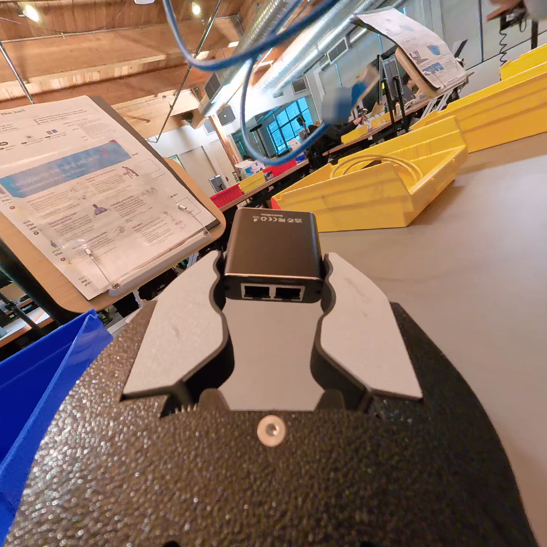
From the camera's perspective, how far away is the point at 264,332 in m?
0.28

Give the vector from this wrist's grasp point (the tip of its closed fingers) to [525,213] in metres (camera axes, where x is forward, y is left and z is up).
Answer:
(0.113, -0.282, 0.056)

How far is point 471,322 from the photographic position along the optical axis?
0.580 ft

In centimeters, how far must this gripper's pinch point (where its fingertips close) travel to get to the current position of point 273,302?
19.5

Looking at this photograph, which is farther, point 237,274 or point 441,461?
point 237,274

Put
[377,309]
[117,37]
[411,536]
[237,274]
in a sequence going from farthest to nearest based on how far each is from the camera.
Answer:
1. [117,37]
2. [237,274]
3. [377,309]
4. [411,536]

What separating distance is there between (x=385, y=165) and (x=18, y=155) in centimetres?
63.4

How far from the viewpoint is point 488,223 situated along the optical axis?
0.27 meters

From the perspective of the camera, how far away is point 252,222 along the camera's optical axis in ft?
0.45

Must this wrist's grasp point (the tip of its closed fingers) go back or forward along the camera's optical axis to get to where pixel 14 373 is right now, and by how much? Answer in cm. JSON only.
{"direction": "forward", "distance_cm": 15.1}

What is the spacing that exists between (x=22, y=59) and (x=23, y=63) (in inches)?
1.88

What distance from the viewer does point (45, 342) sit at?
30.6 cm

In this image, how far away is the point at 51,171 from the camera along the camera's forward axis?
429mm

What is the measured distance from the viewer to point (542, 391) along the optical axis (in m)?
0.12

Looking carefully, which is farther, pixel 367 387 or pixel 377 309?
pixel 377 309

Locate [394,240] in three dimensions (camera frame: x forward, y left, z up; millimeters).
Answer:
(330, -174, 47)

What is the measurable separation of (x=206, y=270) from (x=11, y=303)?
171.5 centimetres

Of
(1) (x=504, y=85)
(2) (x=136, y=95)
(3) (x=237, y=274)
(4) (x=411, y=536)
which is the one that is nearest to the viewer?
(4) (x=411, y=536)

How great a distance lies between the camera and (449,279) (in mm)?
223

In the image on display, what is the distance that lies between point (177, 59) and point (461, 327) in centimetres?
650.2

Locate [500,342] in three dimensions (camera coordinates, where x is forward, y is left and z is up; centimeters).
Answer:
(15.5, -15.3, -4.7)

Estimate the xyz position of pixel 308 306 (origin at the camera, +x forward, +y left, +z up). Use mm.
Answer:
(287, -44, -41)

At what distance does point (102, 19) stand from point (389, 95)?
3.97 meters

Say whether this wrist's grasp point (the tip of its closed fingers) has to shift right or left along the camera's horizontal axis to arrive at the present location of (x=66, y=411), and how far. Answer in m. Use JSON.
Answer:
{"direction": "left", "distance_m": 0.050}

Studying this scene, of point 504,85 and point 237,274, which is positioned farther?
point 504,85

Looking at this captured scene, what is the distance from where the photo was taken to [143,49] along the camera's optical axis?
3.57 metres

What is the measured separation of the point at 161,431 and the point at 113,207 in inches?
20.39
